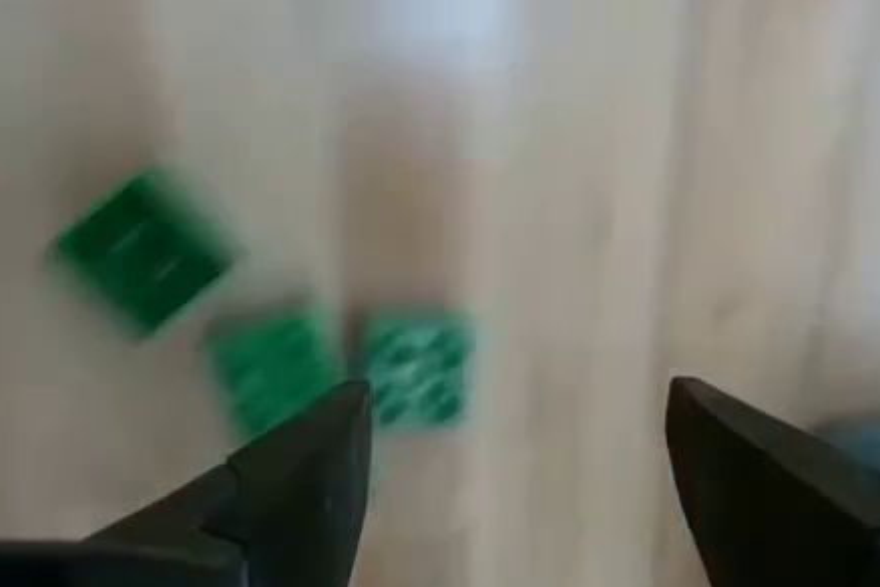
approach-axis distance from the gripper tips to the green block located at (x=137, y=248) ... 5.4 cm
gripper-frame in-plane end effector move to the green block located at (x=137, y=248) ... left by 8.7 cm, up by 1.2 cm
